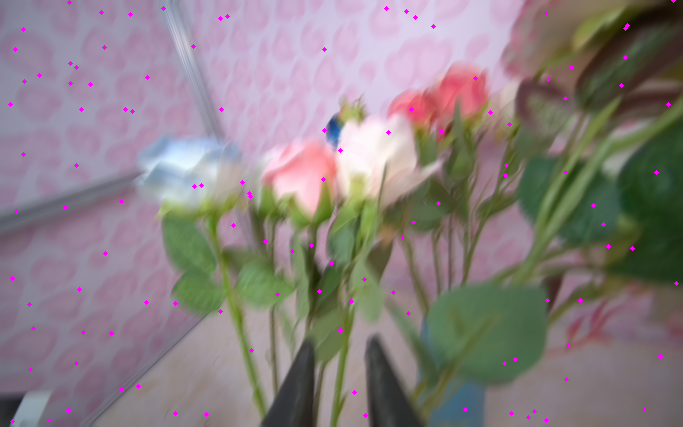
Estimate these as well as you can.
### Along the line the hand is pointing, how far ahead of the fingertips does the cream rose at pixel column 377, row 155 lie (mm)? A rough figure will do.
80

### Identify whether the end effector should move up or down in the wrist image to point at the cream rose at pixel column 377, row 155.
up

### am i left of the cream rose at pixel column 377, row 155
yes

